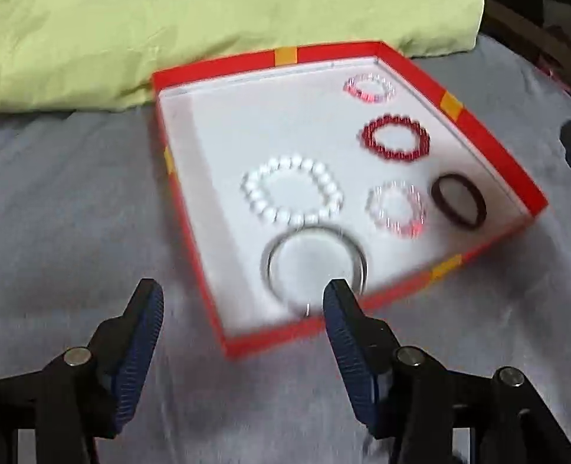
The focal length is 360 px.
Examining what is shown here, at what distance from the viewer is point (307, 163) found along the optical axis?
0.269 meters

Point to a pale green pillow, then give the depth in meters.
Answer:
(146,42), 0.287 meters

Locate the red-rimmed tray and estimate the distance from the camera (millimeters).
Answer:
(465,119), 300 millimeters

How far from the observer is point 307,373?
19.1 centimetres

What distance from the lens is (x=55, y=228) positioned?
230 mm

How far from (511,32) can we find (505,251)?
77.9 cm

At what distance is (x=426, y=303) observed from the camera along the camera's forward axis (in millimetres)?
219

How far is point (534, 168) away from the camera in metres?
0.315

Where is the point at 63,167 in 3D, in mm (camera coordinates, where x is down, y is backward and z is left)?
(-52, -266, 190)

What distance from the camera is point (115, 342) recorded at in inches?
3.23

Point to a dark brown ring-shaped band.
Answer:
(459, 201)

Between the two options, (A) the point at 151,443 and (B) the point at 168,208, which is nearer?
(A) the point at 151,443

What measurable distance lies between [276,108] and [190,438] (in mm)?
271

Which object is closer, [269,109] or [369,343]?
[369,343]

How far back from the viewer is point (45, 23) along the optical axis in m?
0.248

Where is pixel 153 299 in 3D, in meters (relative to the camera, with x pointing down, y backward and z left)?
(0.022, -0.109, 0.041)

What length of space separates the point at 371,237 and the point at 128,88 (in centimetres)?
25.8

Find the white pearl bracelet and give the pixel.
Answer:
(291, 191)

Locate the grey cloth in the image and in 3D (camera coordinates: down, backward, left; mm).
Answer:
(16, 215), at (-8, -231, 213)

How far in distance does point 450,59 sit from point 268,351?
18.76 inches

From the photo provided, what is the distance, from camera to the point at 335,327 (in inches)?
4.30

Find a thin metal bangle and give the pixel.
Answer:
(314, 264)

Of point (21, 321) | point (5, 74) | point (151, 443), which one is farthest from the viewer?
point (5, 74)
